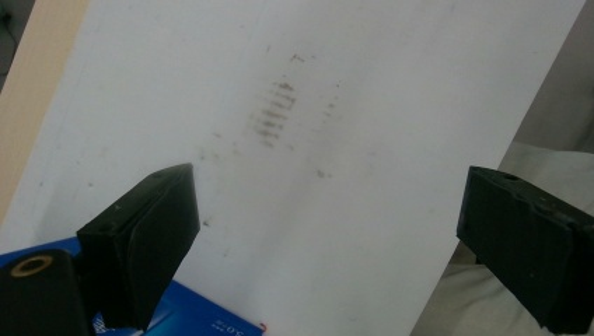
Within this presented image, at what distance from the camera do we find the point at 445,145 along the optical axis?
0.317 m

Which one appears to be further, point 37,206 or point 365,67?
point 37,206

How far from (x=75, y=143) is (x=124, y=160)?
0.068 meters

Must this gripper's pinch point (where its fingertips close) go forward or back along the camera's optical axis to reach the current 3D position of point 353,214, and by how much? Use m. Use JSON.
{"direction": "forward", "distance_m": 0.217}

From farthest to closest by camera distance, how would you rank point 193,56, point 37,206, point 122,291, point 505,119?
point 37,206 > point 193,56 > point 505,119 > point 122,291

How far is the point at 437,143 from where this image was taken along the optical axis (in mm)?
318

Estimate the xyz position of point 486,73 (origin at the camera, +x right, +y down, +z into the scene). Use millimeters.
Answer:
(195, -98, 311)

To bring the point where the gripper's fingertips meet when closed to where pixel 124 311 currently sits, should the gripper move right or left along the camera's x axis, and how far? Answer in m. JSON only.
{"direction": "left", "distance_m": 0.048}

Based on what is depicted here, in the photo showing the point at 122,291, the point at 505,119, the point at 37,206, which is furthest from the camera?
the point at 37,206

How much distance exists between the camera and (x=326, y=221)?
335 mm

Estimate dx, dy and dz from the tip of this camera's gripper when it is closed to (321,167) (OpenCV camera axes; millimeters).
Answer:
(17, -9, 220)

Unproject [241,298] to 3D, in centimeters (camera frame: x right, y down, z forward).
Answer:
(-6.4, 15.0, 34.8)

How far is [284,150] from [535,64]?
10.71 inches

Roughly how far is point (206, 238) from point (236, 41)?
22.8 cm

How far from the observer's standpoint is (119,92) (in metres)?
0.362

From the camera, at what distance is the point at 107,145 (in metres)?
0.366

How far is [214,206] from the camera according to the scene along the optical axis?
0.350 m

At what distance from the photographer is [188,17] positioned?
0.349m

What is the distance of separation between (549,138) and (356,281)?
3.073ft

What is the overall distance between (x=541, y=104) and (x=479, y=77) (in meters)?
0.826

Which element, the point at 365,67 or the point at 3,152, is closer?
the point at 365,67

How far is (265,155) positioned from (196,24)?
0.171m

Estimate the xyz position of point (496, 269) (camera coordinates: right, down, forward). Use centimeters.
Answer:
(5.3, 2.7, 8.1)

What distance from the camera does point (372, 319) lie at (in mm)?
331

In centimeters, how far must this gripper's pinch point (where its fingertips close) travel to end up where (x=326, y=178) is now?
22.1

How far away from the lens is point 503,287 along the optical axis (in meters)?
0.457

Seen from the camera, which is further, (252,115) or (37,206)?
(37,206)
